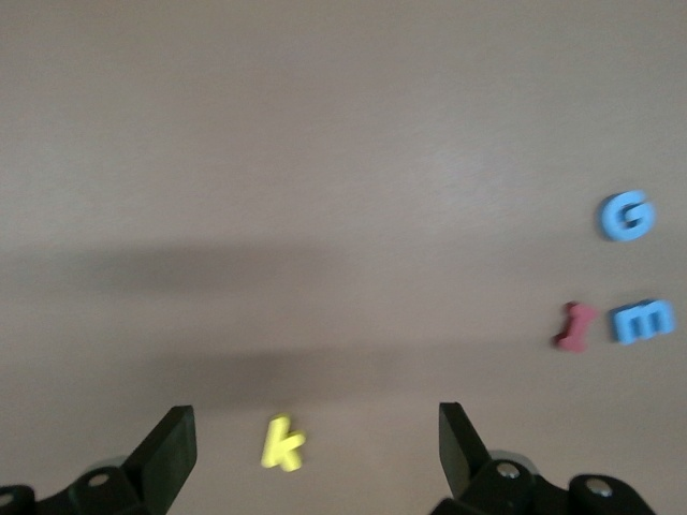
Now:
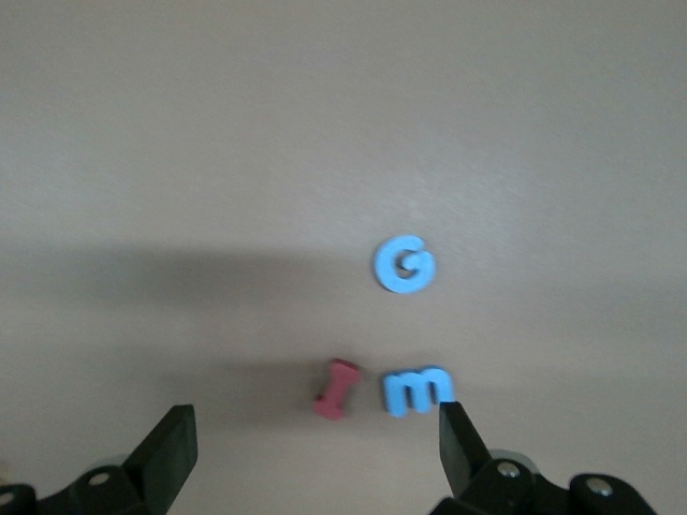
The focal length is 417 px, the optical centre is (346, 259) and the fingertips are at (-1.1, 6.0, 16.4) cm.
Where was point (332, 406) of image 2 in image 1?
[575, 340]
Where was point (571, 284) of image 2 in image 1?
out of view
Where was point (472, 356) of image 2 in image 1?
out of view
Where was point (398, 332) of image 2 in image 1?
[623, 274]
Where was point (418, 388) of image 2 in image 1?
[643, 319]
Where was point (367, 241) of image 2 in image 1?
[590, 201]
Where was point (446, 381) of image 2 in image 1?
[670, 310]
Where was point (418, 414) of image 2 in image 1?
[644, 341]
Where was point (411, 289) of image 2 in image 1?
[635, 236]
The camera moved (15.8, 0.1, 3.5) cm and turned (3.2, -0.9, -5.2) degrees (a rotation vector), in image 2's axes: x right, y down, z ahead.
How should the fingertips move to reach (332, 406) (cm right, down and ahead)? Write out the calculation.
Same point in image 1: (575, 340)
Lens distortion: small
Without the rotation = (575, 340) rotated by (-3.2, 0.9, 5.2) degrees = (577, 387)
Parallax in x = 577 - 332 = 245 px
Pixels from centre = 577 - 346 = 231 px
Depth = (focal length * move right - pixels from centre * move ahead) / parallax = (417 * 15.8 - 231 * 3.5) / 245 = (6588.6 - 808.5) / 245 = 5780.1 / 245 = 23.6 cm
Right of the camera = (x - centre x) * depth / focal length = (332 - 346) * 23.6 / 417 = -0.8 cm
Down from the camera = (y - centre y) * depth / focal length = (406 - 259) * 23.6 / 417 = 8.3 cm
Offset = (right, down, depth) - fingertips = (-0.8, 8.3, 23.6) - (-1.1, 6.0, 16.4) = (0.3, 2.3, 7.2) cm
If I closed now, would that point be between the fingertips? no
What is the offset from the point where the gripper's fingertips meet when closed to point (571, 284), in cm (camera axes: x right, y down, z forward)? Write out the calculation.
Same point in image 1: out of view, so can't triangulate
Estimated depth ≈ 24.2 cm
Right of the camera ≈ 13.2 cm
Down from the camera ≈ 1.5 cm
Offset = (right, down, depth) - fingertips = (13.2, 1.5, 24.2) - (-1.1, 6.0, 16.4) = (14.3, -4.5, 7.8) cm
If I closed now, would that point be between the fingertips? no
